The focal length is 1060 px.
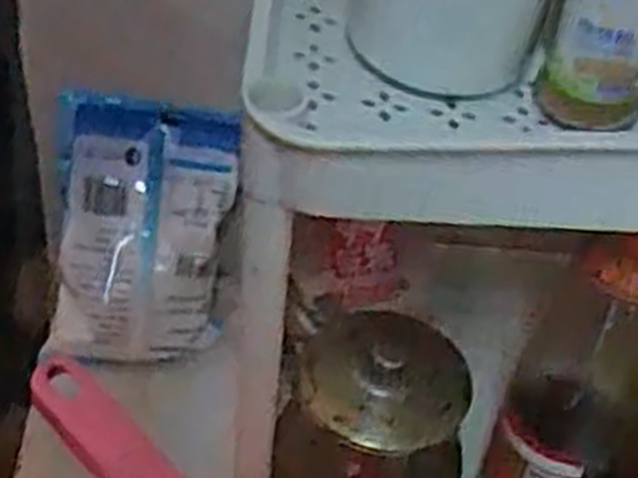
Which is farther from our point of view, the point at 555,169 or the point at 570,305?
the point at 570,305

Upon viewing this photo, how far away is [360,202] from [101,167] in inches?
11.55

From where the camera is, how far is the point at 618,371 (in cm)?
50.7

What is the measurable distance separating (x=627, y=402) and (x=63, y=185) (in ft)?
1.062

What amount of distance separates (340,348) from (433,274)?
0.550 feet

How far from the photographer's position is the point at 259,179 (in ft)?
1.163

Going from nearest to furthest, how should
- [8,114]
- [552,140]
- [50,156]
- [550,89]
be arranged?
[552,140]
[550,89]
[50,156]
[8,114]

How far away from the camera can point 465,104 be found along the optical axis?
1.381 ft

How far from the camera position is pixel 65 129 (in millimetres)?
592

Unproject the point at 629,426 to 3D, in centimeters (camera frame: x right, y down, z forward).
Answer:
(14.7, 8.9, 52.0)

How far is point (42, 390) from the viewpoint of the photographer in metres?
0.497

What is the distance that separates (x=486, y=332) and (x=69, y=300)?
0.261 meters

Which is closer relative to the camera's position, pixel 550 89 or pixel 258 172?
pixel 258 172

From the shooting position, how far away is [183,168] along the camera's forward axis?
609 millimetres

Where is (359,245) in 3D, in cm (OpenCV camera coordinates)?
(2.4, 0.4, 64.0)

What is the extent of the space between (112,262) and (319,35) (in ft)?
0.752

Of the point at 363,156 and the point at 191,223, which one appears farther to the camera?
the point at 191,223

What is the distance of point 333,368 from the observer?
51.0 cm

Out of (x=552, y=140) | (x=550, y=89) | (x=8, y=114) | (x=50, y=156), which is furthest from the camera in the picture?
(x=8, y=114)

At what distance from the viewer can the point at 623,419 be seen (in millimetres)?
520

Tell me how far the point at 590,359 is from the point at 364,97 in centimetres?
18.2

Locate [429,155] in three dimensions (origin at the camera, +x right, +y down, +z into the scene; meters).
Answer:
(0.035, -0.027, 0.339)

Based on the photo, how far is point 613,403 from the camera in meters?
0.517
